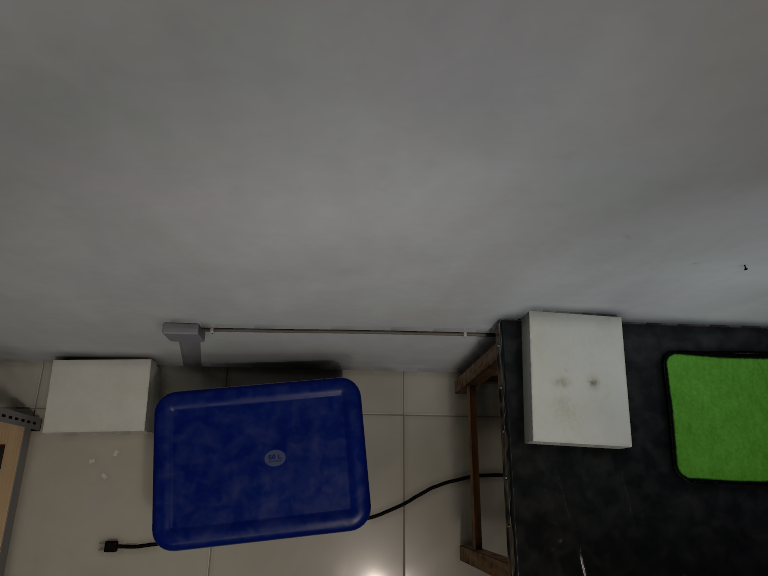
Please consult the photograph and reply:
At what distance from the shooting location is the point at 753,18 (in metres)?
0.550

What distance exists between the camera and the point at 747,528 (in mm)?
1345

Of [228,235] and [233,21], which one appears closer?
[233,21]

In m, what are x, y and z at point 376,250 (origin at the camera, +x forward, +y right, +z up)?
(1.075, -0.013, 0.067)

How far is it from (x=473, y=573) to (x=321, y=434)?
739mm

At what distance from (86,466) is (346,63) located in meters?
1.779

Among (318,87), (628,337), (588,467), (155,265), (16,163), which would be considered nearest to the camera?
(318,87)

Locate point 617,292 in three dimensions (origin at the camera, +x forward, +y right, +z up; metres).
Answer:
(1.284, 0.497, -0.010)

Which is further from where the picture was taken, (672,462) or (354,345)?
(354,345)

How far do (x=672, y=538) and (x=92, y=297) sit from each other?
4.550 ft

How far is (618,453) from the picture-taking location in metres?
1.374

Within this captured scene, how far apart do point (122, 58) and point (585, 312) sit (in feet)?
3.735

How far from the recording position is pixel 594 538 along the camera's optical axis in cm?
131.0

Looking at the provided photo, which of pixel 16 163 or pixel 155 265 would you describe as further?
pixel 155 265

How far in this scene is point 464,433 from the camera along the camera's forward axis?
2.054 m

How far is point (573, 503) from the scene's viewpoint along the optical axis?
4.364 ft

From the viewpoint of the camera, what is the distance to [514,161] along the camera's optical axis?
78.7 cm

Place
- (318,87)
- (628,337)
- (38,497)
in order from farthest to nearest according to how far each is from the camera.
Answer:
(38,497) → (628,337) → (318,87)

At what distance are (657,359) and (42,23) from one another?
1.390m

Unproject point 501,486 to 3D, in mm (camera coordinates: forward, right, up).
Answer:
(2007, 391, -660)

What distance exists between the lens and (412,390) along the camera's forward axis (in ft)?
6.844

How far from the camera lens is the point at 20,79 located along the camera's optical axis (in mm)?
638

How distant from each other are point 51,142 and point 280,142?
286 mm
